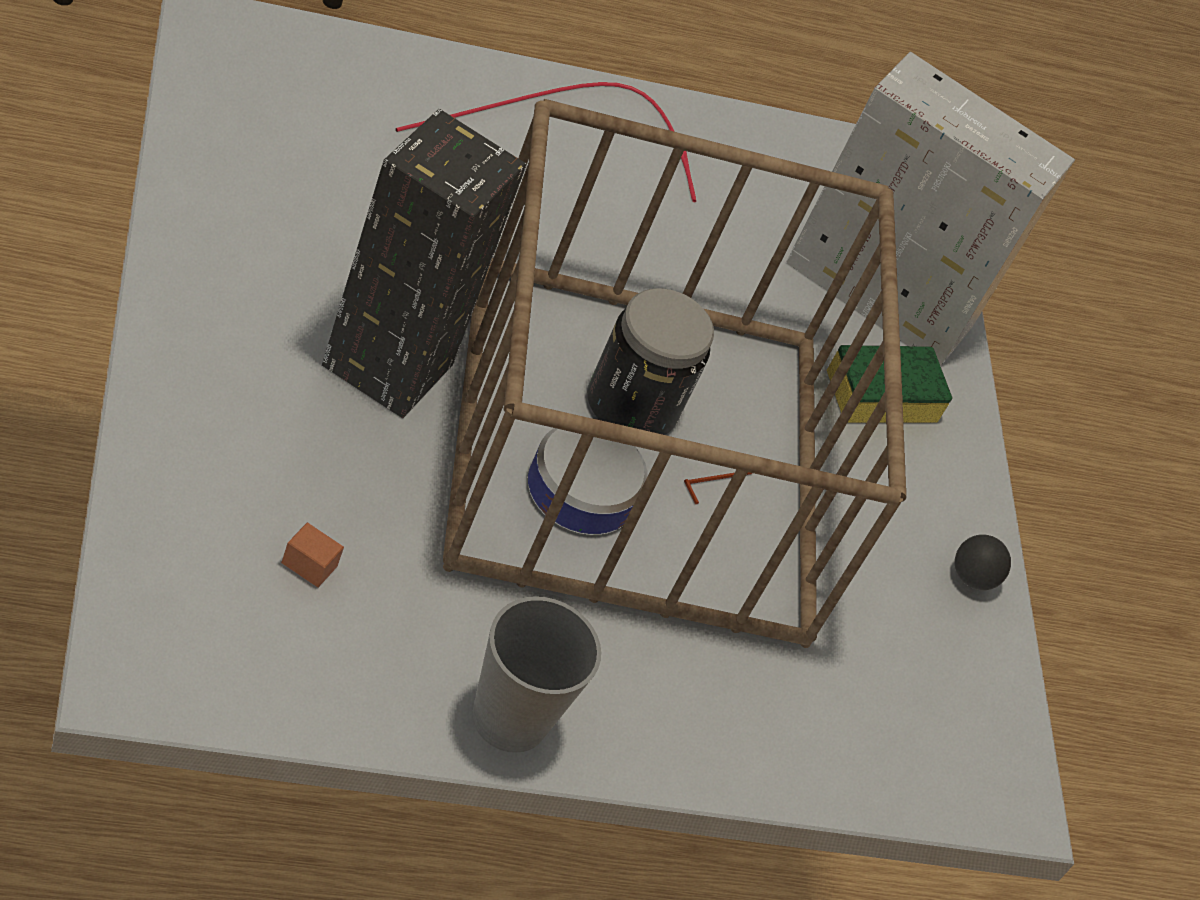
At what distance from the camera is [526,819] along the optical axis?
257.7cm

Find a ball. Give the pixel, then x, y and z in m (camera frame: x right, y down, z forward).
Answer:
(982, 562), at (0.289, 0.085, 1.762)

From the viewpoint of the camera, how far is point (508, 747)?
1577 millimetres

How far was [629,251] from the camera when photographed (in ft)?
6.00

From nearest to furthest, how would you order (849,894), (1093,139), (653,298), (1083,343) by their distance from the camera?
(653,298)
(849,894)
(1083,343)
(1093,139)

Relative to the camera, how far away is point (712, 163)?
79.12 inches

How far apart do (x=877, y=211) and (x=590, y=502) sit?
0.32m

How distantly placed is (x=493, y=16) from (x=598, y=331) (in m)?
1.64

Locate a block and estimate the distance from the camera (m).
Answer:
[312,554], 1.605 m

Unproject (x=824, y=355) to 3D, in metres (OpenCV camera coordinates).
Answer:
(0.176, -0.074, 1.831)

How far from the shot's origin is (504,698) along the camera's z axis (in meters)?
1.53

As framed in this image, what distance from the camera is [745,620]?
1689mm

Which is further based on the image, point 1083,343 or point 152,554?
point 1083,343

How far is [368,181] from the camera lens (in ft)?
6.16

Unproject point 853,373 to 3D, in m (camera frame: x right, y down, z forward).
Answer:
(0.201, -0.061, 1.854)

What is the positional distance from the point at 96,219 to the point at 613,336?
4.508ft

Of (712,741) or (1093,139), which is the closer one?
(712,741)

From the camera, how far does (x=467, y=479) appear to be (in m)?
1.66

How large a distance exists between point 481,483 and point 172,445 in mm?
238
